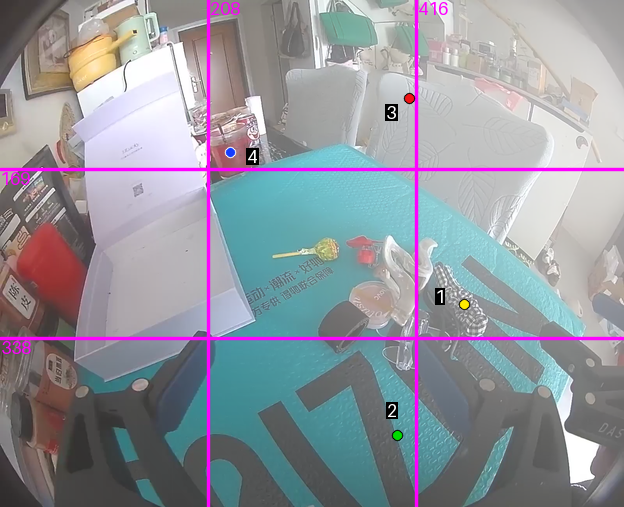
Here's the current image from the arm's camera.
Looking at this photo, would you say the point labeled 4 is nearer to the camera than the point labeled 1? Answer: no
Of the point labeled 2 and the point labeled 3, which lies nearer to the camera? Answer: the point labeled 2
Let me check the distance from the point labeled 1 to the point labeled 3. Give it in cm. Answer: 49.8 cm
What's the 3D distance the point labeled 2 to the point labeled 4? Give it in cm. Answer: 50.9 cm
